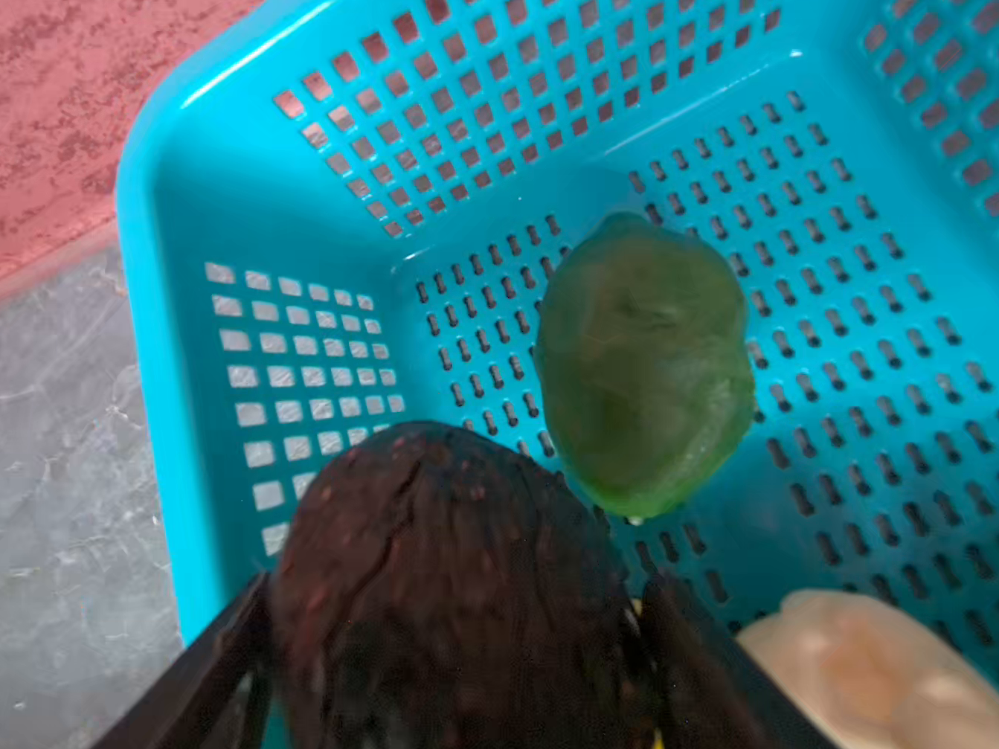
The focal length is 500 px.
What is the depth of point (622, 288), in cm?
14.0
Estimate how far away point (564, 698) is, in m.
0.068
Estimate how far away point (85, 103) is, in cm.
24.0
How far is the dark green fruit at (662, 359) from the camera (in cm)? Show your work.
Physical size ≈ 5.7 cm
Opposite edges: (542, 387), (746, 341)
Size in the image = √((746 − 542)² + (387 − 341)²) = 209 px
Depth = focal length × physical size / size in the image = 500 × 5.7 / 209 = 13.6 cm
